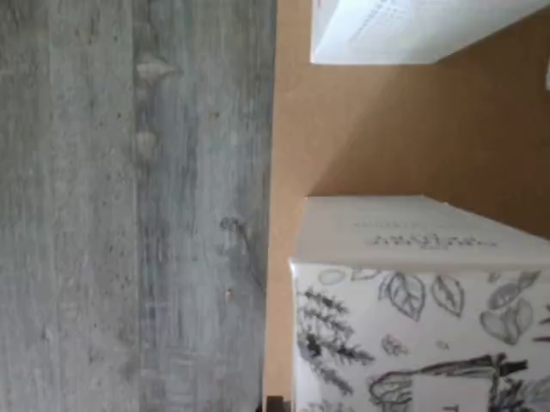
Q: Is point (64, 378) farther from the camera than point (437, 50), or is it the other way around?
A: point (64, 378)
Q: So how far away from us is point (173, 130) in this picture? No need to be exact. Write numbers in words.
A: three hundred fifty-one millimetres
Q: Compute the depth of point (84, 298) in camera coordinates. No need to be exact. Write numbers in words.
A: three hundred sixty-five millimetres
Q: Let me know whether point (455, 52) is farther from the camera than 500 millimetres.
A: no
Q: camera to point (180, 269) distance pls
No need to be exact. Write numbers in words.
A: three hundred sixty-five millimetres
